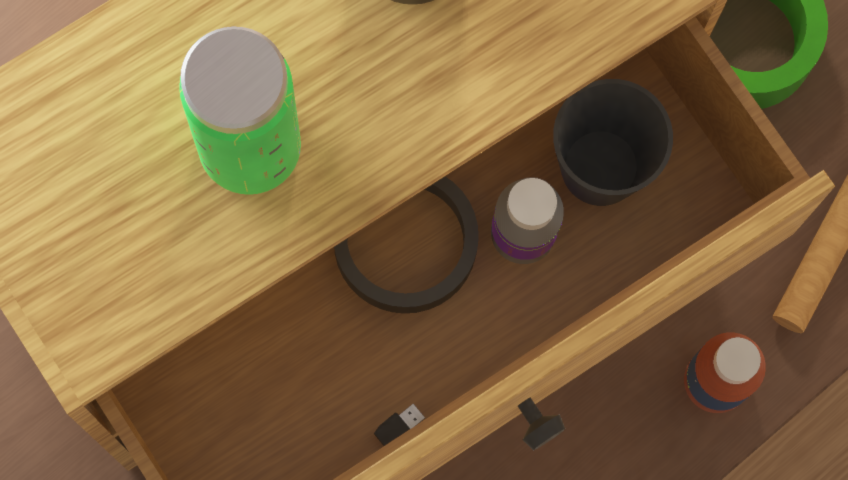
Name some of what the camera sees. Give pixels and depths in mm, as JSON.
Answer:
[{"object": "jar", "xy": [241, 109], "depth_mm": 1144}]

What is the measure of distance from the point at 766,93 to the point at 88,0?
0.51 meters

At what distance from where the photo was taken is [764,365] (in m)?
1.51

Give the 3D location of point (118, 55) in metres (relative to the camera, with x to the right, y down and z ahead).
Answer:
(-0.182, -0.110, 1.303)

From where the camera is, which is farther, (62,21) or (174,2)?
(62,21)

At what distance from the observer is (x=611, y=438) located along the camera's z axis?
5.162ft

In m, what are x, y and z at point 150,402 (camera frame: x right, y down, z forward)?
(-0.176, 0.105, 1.408)

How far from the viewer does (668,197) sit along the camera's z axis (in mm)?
1443

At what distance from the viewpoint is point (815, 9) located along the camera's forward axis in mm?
1593

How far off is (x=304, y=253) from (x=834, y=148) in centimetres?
51.2

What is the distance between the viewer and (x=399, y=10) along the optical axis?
1312 mm

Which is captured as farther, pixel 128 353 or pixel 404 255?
pixel 404 255

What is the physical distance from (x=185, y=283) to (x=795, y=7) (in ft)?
1.86

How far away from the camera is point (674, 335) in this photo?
159.0 cm

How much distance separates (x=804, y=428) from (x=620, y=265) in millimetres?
877

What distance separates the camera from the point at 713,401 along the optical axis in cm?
153.3

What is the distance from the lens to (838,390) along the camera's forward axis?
2.26 meters

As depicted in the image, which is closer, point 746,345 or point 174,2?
point 174,2
